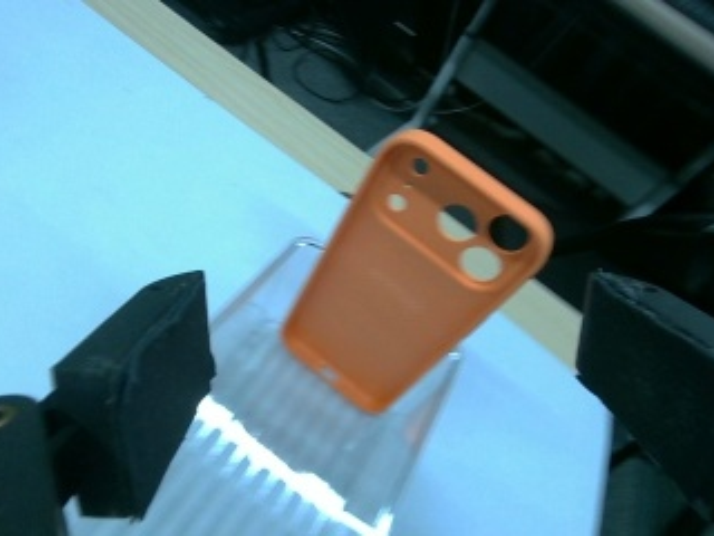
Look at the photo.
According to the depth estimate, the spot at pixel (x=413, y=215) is 0.203 m from the camera.
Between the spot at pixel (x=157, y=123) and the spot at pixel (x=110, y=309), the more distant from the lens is the spot at pixel (x=157, y=123).
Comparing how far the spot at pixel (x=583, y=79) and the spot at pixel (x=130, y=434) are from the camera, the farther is the spot at pixel (x=583, y=79).
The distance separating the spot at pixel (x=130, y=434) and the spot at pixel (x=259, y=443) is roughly 0.193 m.
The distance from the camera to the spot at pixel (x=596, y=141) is 1.483 m.
